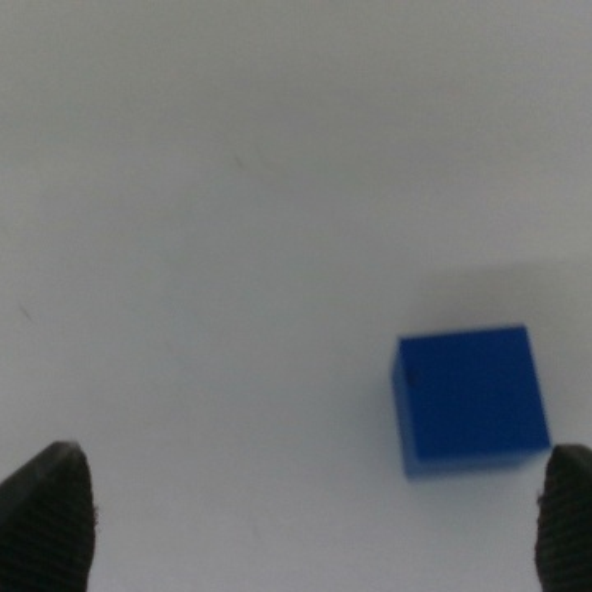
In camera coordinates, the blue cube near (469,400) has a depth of 28.5 cm.
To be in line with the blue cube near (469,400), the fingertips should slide 6.6 cm right.
